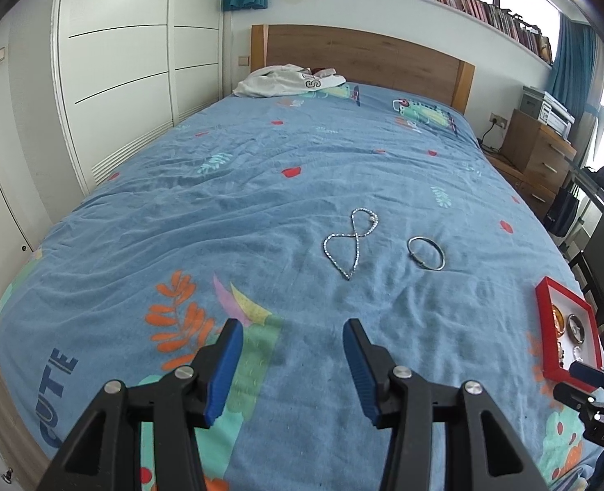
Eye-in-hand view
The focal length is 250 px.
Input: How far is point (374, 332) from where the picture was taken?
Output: ~10.7 inches
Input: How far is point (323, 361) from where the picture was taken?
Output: ~9.7 inches
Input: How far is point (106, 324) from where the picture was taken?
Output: ~9.5 inches
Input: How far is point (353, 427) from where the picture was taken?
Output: ~7.7 inches
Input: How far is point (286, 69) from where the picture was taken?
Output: ~47.5 inches
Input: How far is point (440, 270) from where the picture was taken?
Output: ~13.7 inches
